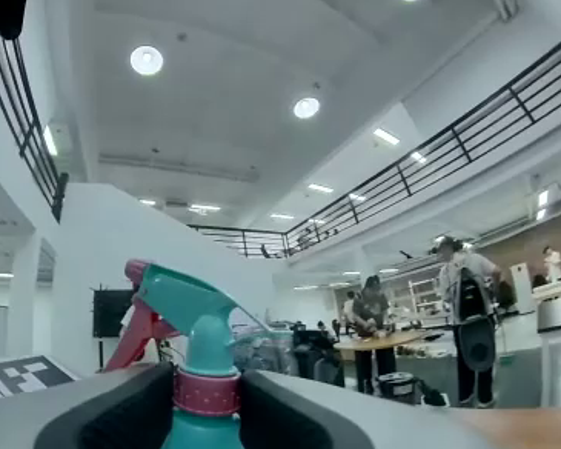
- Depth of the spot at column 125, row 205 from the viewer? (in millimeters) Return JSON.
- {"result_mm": 3022}
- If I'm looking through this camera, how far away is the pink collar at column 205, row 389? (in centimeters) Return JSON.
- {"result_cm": 7.8}
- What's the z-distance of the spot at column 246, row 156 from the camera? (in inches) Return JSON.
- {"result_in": 204.8}
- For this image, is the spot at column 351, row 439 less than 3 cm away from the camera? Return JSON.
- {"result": false}
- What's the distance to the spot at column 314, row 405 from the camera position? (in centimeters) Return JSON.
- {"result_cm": 6.2}
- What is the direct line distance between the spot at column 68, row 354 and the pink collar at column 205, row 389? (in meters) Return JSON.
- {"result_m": 3.350}
